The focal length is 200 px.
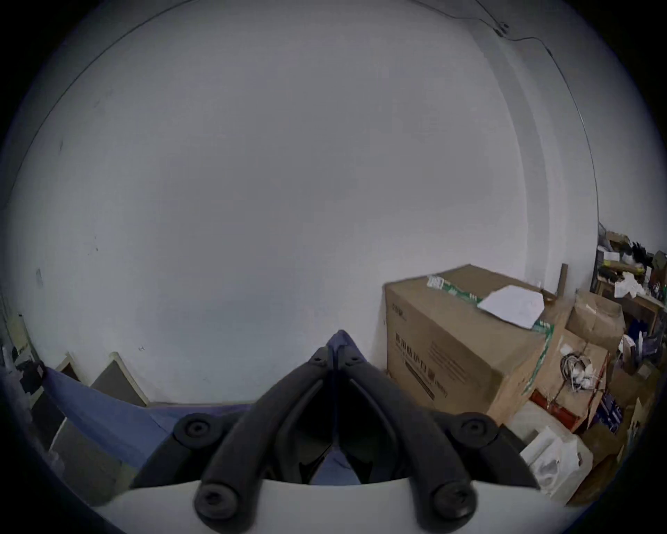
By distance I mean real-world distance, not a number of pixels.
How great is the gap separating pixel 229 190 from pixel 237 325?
20.61 inches

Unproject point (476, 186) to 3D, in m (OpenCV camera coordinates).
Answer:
(0.766, -0.431, 0.818)

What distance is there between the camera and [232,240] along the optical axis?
0.652m

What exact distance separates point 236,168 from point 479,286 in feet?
3.391

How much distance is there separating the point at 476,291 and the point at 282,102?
1.033 metres

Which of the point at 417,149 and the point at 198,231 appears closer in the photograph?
the point at 198,231

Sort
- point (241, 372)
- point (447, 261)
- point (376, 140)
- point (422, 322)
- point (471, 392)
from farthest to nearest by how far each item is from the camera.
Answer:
point (447, 261), point (241, 372), point (376, 140), point (422, 322), point (471, 392)

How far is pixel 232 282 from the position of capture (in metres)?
0.685

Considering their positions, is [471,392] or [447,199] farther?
[447,199]

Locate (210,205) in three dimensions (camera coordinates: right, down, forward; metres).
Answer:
(-0.446, -0.225, 0.602)

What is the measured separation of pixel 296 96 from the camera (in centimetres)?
56.0

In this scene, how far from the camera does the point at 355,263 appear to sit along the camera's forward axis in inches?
30.33

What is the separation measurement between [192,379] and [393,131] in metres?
1.477

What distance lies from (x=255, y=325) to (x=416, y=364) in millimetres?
641

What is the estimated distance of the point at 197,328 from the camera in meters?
0.685

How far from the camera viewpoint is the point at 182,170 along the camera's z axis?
0.541 meters

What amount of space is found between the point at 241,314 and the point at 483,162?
1.426 meters

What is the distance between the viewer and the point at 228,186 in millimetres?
602

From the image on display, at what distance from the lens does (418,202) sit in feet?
2.508

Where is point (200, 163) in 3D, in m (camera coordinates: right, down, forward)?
(-0.487, -0.380, 0.555)

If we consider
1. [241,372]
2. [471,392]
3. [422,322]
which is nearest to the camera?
[471,392]

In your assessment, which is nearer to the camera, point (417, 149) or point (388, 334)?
point (417, 149)

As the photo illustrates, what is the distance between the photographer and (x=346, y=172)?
2.223ft
